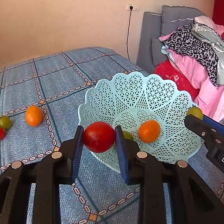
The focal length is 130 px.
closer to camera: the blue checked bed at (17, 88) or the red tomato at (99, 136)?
the red tomato
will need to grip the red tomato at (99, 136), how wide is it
1.1 in
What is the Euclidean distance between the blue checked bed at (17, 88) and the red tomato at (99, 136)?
12.7 in
